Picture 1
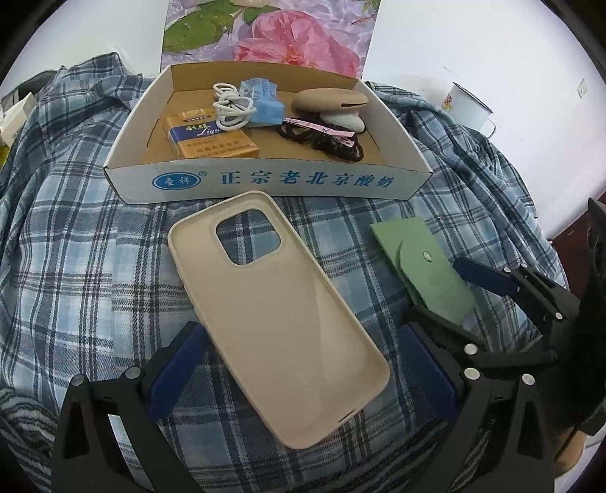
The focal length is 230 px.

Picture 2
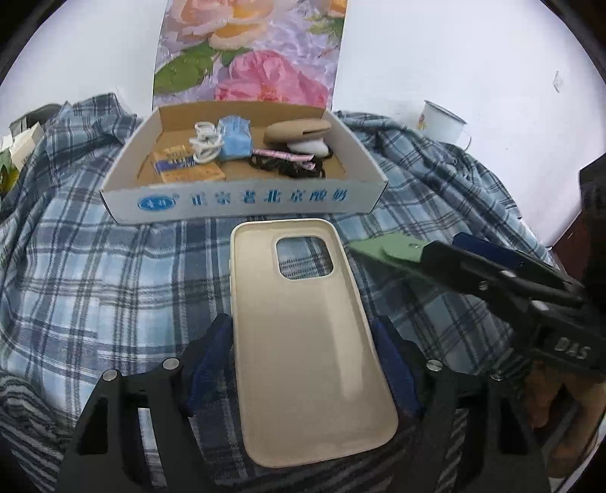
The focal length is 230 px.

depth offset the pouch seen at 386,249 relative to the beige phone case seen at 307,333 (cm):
2.4
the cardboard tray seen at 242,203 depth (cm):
16.9
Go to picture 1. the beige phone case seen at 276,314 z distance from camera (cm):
12.2
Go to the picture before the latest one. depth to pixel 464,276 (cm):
15.9
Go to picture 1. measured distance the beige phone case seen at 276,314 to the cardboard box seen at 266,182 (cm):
8.1
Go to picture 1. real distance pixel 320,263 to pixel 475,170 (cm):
27.1
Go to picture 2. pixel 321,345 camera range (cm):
11.8
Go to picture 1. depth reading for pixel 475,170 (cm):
23.6
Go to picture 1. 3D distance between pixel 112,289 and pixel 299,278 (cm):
11.7
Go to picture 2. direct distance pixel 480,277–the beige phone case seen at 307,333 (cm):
9.3
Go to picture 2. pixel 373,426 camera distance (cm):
8.8
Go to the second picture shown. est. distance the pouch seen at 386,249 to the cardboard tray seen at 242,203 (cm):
10.9
